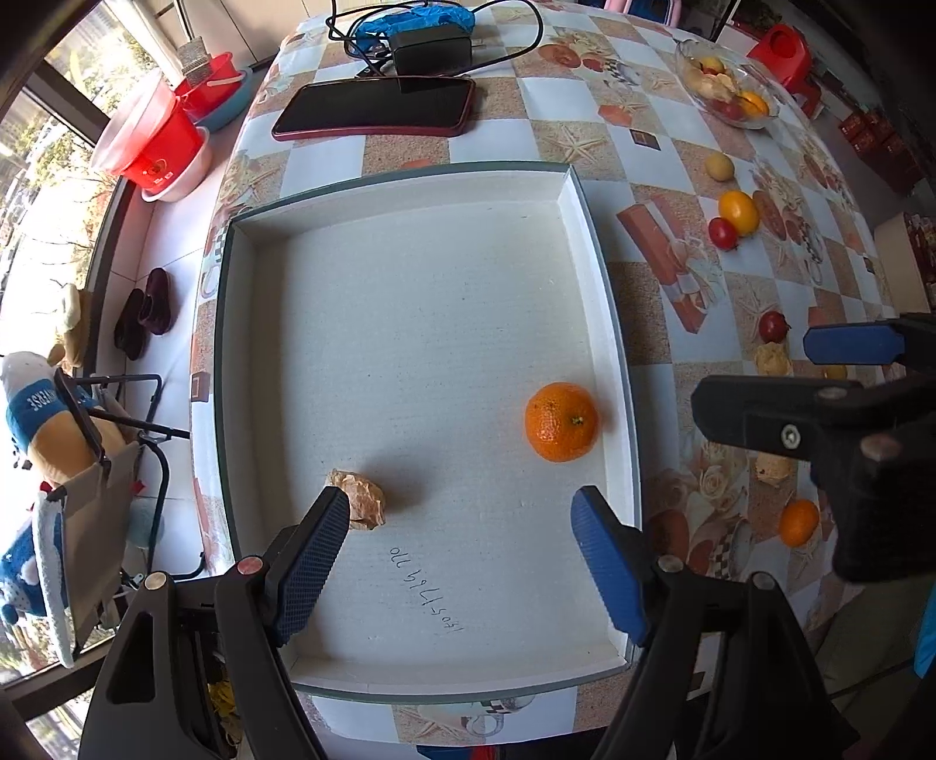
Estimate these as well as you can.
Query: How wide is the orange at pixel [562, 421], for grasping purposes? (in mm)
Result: I'd estimate 35 millimeters.
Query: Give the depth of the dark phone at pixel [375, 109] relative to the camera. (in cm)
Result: Its depth is about 19.8 centimeters.
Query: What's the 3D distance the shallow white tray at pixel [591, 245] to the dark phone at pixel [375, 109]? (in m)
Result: I get 0.194 meters.
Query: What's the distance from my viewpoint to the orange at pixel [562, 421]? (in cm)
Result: Its depth is about 15.1 centimeters.
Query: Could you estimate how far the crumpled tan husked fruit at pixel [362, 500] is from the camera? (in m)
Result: Roughly 0.154 meters from the viewpoint.
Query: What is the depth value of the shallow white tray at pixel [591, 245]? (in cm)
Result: 15.9 centimeters, roughly.
